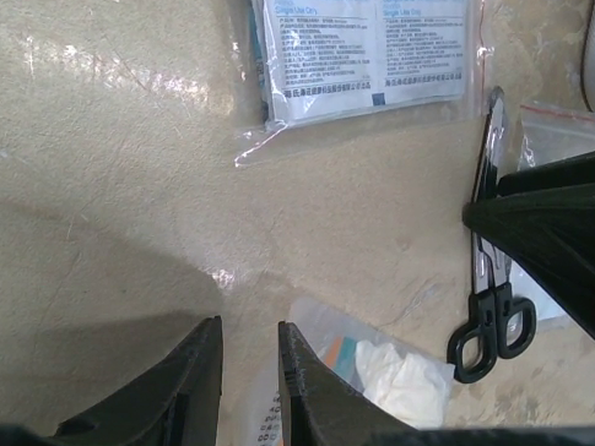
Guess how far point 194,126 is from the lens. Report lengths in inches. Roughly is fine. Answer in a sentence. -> Measured from the camera, point 194,126 is 6 inches away.
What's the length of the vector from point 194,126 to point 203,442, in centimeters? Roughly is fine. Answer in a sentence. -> Point 194,126 and point 203,442 sit about 9 centimeters from each other.
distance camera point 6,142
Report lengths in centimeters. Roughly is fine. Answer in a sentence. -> The depth of point 6,142 is 12 centimeters.
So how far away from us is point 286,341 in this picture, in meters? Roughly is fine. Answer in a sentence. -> Looking through the camera, point 286,341 is about 0.12 meters away.
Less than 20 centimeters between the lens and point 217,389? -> yes
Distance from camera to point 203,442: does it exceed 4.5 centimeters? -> yes
